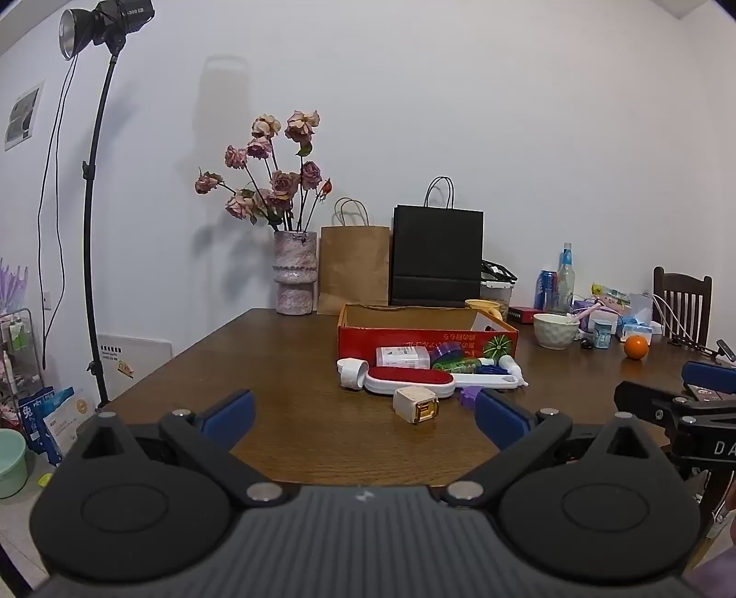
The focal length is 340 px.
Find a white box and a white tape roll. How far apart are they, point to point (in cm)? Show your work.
White box: pixel (402, 356), depth ≈ 53.2 cm
White tape roll: pixel (352, 371), depth ≈ 48.1 cm
Gap in the image plane ≈ 7.7 cm
Depth gap = 53.2 − 48.1 = 5.1 cm
Total distance = √(gap in the image plane² + depth gap²) = √(7.7² + 5.1²) = 9.2 cm
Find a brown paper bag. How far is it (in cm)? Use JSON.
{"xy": [354, 266], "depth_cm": 99.2}
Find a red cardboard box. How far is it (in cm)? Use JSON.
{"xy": [427, 339], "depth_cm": 58.6}
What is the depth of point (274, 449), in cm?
33.7
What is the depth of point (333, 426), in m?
0.395
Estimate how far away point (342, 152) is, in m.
0.992
